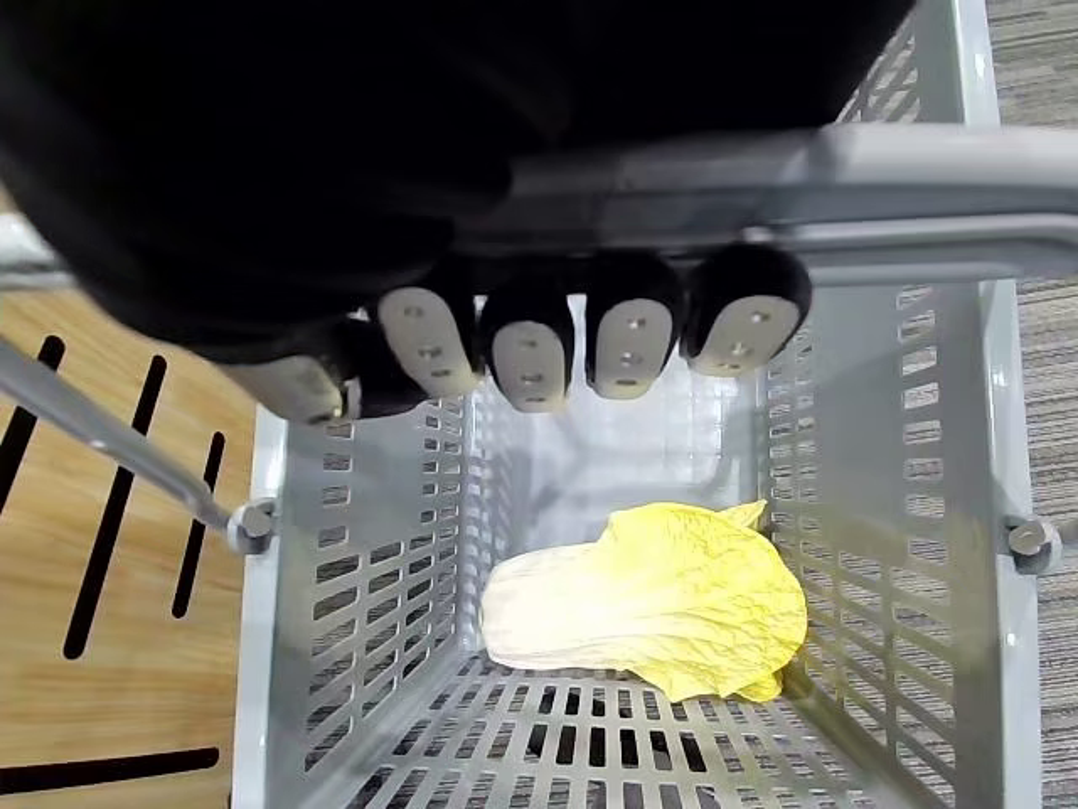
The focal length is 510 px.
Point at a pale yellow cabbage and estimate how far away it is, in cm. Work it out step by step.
Location: (657, 599)
Edges: (482, 601), (805, 601)
Span in the image = 805 - 482 = 323 px
Actual span: about 18.5 cm
Depth = focal length * actual span / span in the image = 510 * 18.5 / 323 = 29.2 cm
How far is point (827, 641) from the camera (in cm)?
24.8
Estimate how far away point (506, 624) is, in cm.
31.6
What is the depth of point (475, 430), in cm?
37.6
